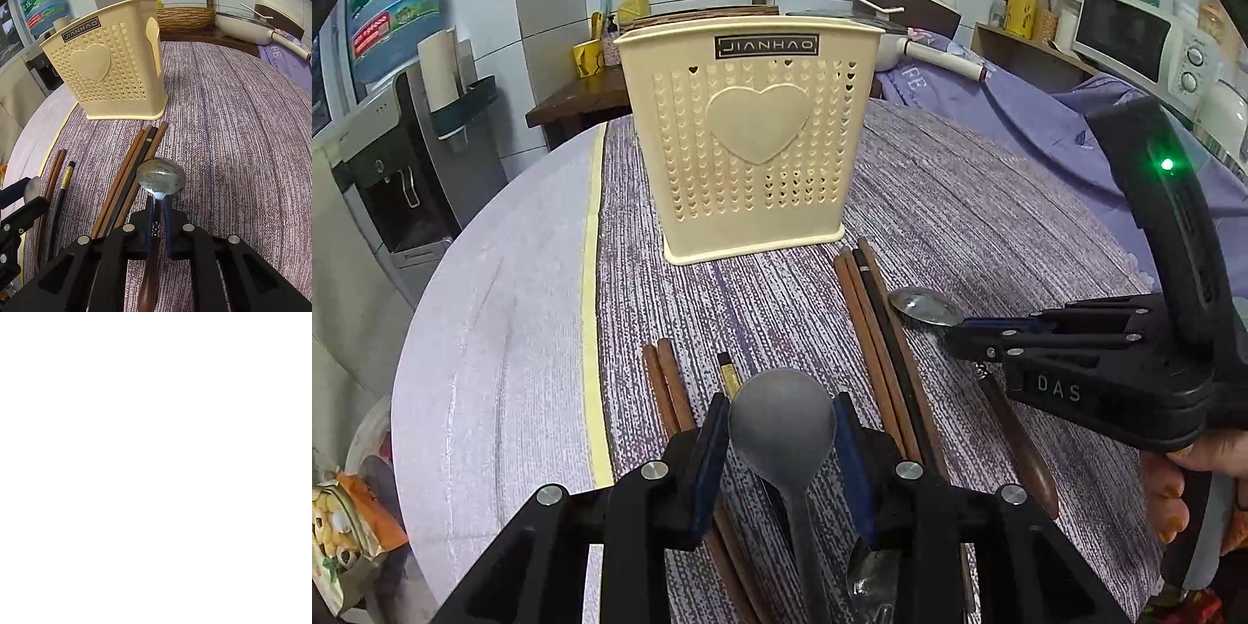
- measured depth of the cream perforated utensil holder at (109,72): 14.2 centimeters
- distance camera to the black gold-banded chopstick at (67,178): 16.8 centimeters
- depth to the metal spoon at (161,178): 13.8 centimeters
- depth of the brown wooden handle at (149,276): 9.9 centimeters
- depth reading for the spot at pixel (175,156): 16.2 centimeters
- nearer of the spot at pixel (259,66) and the spot at pixel (142,233): the spot at pixel (142,233)
